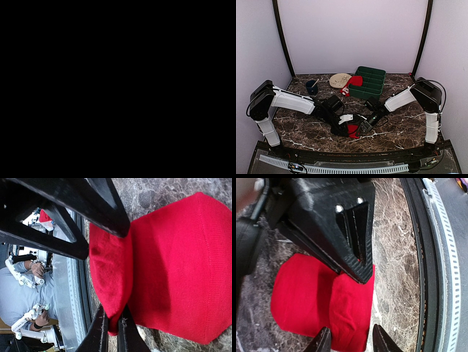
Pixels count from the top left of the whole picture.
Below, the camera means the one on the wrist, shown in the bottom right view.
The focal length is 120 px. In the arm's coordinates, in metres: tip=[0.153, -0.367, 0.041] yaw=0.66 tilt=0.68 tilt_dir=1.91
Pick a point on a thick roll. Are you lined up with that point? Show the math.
Thick roll: at (350, 305)
Going straight down, the gripper lands at: (351, 330)
Error right in the picture ≈ -0.002 m
Error up in the picture ≈ 0.022 m
Picture right, in the arm's axes = (cos(yaw), sin(yaw)) = (cos(0.66), sin(0.66)) = (0.790, 0.613)
Picture up, in the arm's axes = (-sin(yaw), cos(yaw)) = (-0.613, 0.790)
Move = error right * picture right + error up * picture up = -0.002 * (0.790, 0.613) + 0.022 * (-0.613, 0.790) = (-0.015, 0.016) m
New position = tip + move = (0.153, -0.367) + (-0.015, 0.016) = (0.138, -0.351) m
Length of the move = sqrt((-0.015)^2 + 0.016^2) = 0.022 m
Lined up (within 0.02 m)? 0.022 >= 0.02, so no
